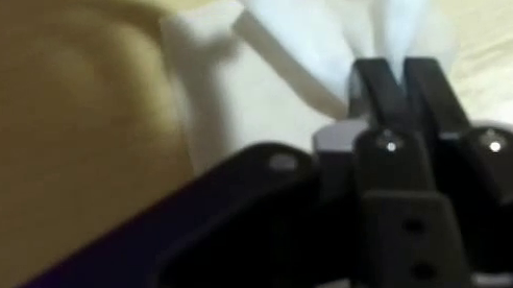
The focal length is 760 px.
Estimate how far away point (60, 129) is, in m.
0.19
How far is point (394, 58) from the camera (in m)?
0.17
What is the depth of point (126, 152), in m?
0.18
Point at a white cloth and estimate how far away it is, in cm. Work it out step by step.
Position in the image: (263, 51)
Endpoints: (175, 94), (449, 25)
Size in pixels = √((449 - 175)² + (94 - 25)²) = 283 px
Actual size ≈ 6.8 cm
Depth = focal length × actual size / size in pixels = 760 × 6.8 / 283 = 18.3 cm
